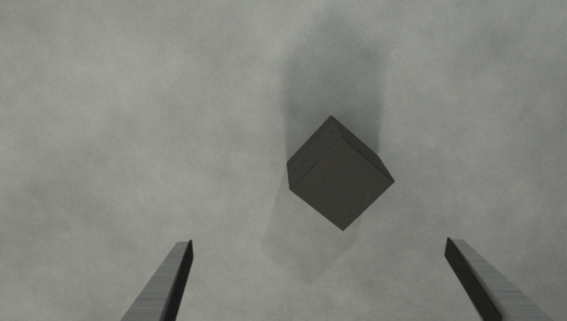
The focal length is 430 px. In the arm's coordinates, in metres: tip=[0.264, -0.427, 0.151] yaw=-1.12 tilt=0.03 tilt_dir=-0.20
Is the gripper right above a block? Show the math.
Block: at (337, 174)
Going straight down, the gripper lands at: (306, 179)
Offset right in the image: about 0.014 m
Offset up in the image: about 0.002 m
Image right, in the arm's axes = (cos(yaw), sin(yaw)) = (cos(-1.12), sin(-1.12)) = (0.436, -0.900)
Image up, in the arm's axes = (-sin(yaw), cos(yaw)) = (0.900, 0.436)
Move = offset right * image right + offset up * image up = 0.014 * (0.436, -0.900) + 0.002 * (0.900, 0.436) = (0.008, -0.012) m
Target = tip + move = (0.264, -0.427) + (0.008, -0.012) = (0.272, -0.439) m
Length of the move = sqrt(0.008^2 + (-0.012)^2) = 0.014 m
Lined up (within 0.02 m)? 0.014 < 0.02, so yes
